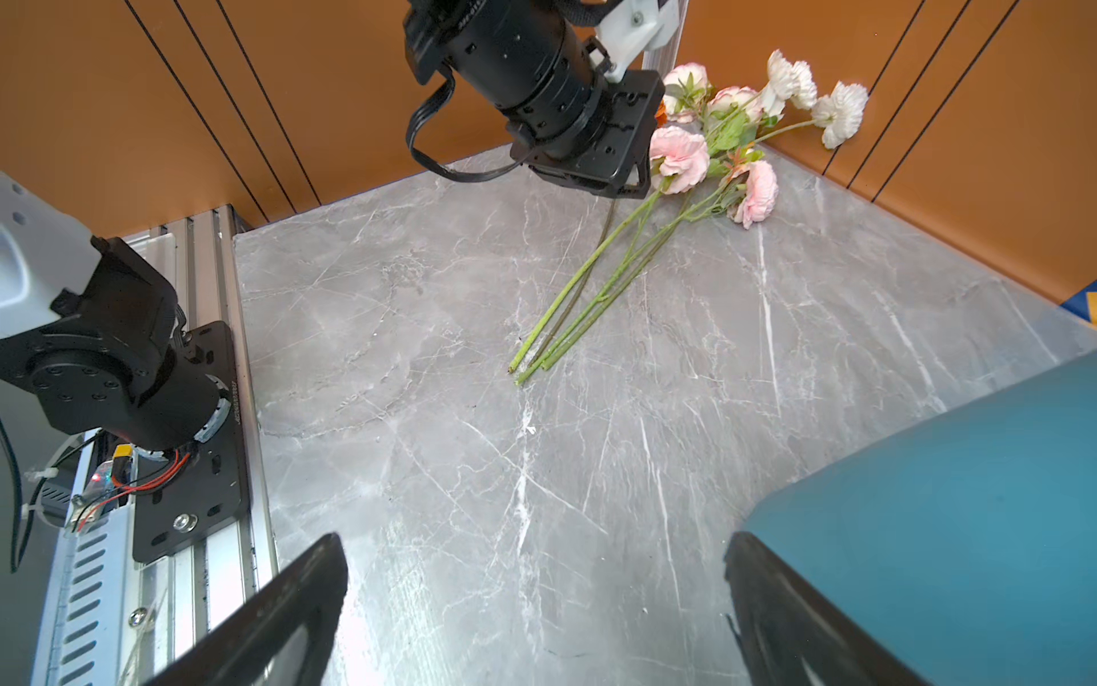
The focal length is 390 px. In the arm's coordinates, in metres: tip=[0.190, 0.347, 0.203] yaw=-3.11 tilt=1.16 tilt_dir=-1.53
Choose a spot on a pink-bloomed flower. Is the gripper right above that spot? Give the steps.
Pink-bloomed flower: at (680, 146)
Spot straight below the gripper: (540, 623)
Offset right in the image: about 0.165 m
Offset up in the image: about 0.398 m
Image right, in the arm's axes = (cos(yaw), sin(yaw)) = (cos(-3.11), sin(-3.11)) = (-1.000, -0.032)
Image up, in the arm's axes = (-sin(yaw), cos(yaw)) = (0.032, -1.000)
Move = offset right * image right + offset up * image up = 0.165 * (-1.000, -0.032) + 0.398 * (0.032, -1.000) = (-0.152, -0.403) m
Target = tip + move = (0.190, 0.347) + (-0.152, -0.403) = (0.038, -0.056) m
Length of the move = sqrt((-0.152)^2 + (-0.403)^2) = 0.431 m
Lined up (within 0.02 m)? 0.431 >= 0.02, so no
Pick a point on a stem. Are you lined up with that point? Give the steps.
Stem: at (546, 318)
Spot straight below the gripper: (540, 623)
Offset right in the image: about 0.010 m
Offset up in the image: about 0.231 m
Image right, in the arm's axes = (cos(yaw), sin(yaw)) = (cos(-3.11), sin(-3.11)) = (-1.000, -0.032)
Image up, in the arm's axes = (-sin(yaw), cos(yaw)) = (0.032, -1.000)
Move = offset right * image right + offset up * image up = 0.010 * (-1.000, -0.032) + 0.231 * (0.032, -1.000) = (-0.003, -0.231) m
Target = tip + move = (0.190, 0.347) + (-0.003, -0.231) = (0.187, 0.116) m
Length of the move = sqrt((-0.003)^2 + (-0.231)^2) = 0.231 m
Lined up (within 0.02 m)? 0.231 >= 0.02, so no
